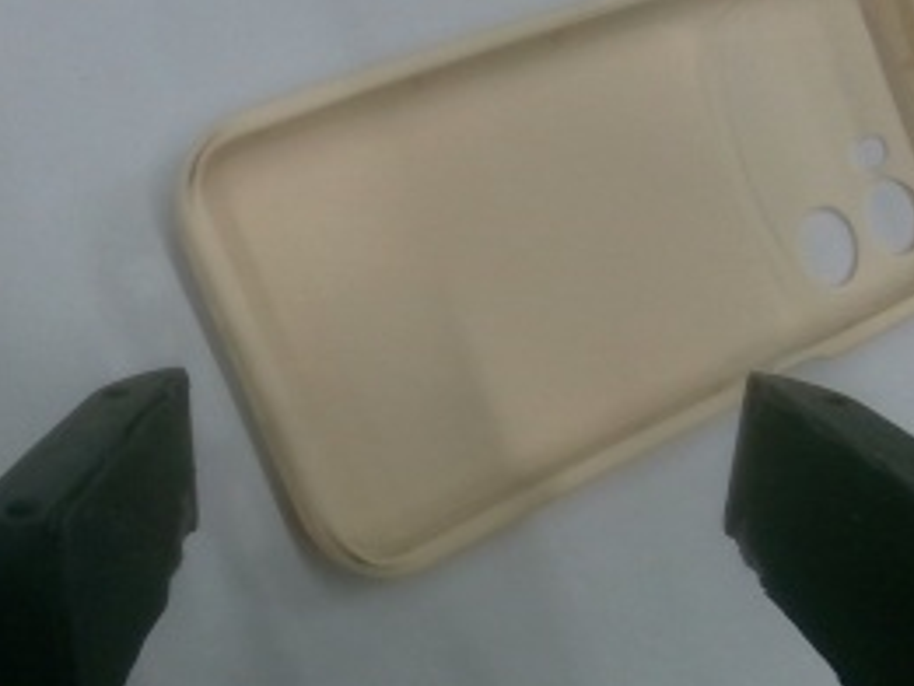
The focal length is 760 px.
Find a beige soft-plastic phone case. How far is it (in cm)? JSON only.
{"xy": [495, 225], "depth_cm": 14.7}
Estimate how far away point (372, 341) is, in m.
0.14
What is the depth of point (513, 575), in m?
0.14
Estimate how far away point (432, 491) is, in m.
0.14
